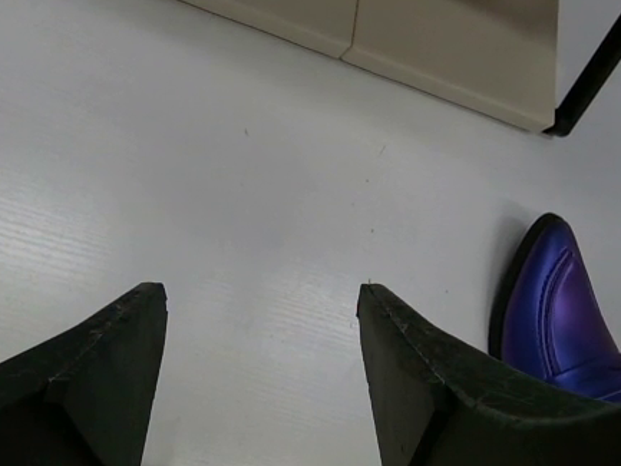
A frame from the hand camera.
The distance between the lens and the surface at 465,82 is 519 mm.
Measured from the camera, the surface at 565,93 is 613 mm away.
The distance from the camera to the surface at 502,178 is 558 mm.
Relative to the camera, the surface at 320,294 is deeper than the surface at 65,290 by 80 mm.
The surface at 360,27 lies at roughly 478 mm from the camera.
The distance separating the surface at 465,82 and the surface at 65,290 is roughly 384 mm.
